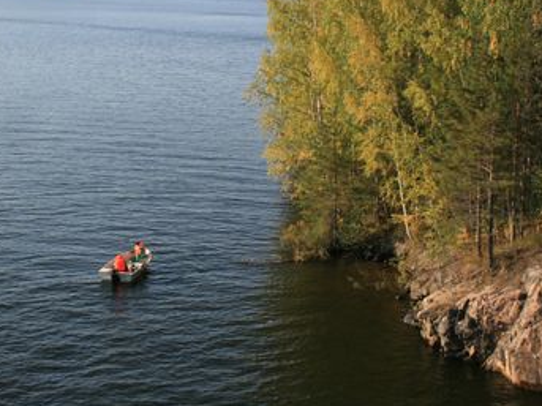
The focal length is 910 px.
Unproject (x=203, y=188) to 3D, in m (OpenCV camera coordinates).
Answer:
(-5.22, -1.10, 69.48)

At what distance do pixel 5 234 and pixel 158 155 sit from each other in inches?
911

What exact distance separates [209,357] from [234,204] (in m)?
24.3

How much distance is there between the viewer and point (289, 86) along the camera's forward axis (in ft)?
198

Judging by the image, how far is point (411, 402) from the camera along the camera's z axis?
3958 centimetres

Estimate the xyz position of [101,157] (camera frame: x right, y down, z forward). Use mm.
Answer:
(-14542, -3937, 77370)

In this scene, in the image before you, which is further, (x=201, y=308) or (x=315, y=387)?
(x=201, y=308)

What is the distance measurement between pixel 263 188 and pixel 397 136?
22.9m

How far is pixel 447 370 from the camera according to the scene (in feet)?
139

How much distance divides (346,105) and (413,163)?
523cm

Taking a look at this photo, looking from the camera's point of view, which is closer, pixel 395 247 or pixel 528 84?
pixel 528 84

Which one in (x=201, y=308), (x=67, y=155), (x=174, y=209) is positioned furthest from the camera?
(x=67, y=155)

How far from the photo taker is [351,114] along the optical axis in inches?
2042

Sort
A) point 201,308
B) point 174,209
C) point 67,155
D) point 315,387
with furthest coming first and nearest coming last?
point 67,155, point 174,209, point 201,308, point 315,387

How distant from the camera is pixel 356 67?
4959 centimetres

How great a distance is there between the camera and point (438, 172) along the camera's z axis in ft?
151

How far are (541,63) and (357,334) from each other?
15945 mm

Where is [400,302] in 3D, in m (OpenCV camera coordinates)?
(7.03, 5.39, 50.02)

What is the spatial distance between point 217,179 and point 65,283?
23592 mm

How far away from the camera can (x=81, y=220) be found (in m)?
61.1

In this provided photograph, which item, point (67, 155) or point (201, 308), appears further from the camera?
point (67, 155)

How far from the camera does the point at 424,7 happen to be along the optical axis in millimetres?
48025

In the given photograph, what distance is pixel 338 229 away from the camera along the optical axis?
56738 mm
